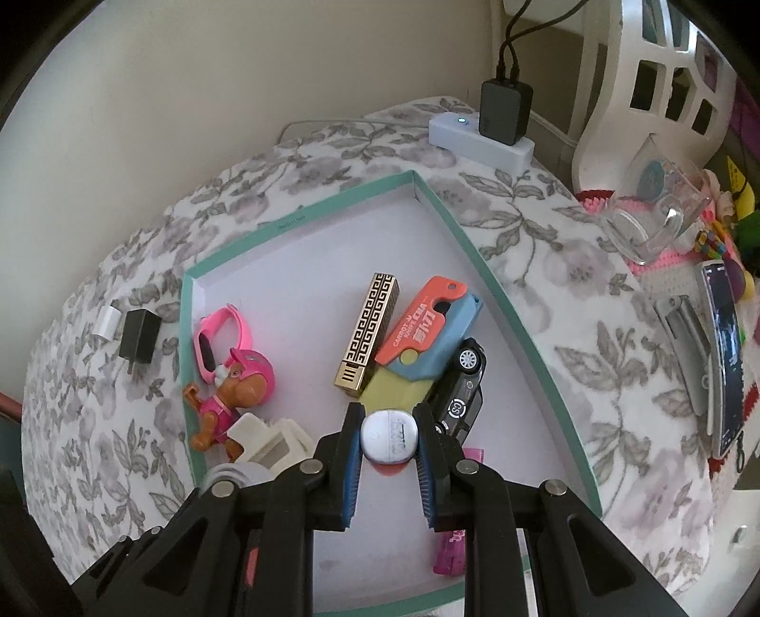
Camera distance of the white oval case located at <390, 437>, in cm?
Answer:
Approx. 9.6 cm.
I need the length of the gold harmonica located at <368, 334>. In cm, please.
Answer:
Approx. 8.1 cm.
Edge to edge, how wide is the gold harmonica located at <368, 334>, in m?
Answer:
Approx. 0.019 m.
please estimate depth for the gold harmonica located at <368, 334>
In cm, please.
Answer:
Approx. 17.5 cm.
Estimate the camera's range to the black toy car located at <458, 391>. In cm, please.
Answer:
Approx. 14.5 cm.
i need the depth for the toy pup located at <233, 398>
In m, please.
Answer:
Approx. 0.159 m.
